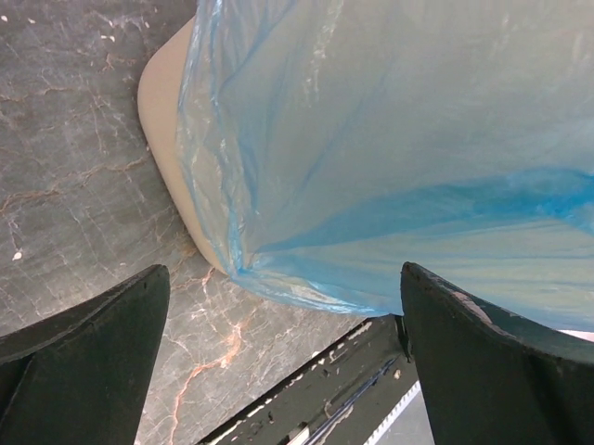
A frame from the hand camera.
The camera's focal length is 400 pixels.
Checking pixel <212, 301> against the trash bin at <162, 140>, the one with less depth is the trash bin at <162, 140>.
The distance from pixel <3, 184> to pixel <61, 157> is 3.4 centimeters.
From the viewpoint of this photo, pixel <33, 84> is 22.5 centimeters away.
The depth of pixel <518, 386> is 7.4 centimeters.
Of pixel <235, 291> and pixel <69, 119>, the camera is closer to pixel <69, 119>.
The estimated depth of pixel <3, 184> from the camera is 21.0 centimeters.
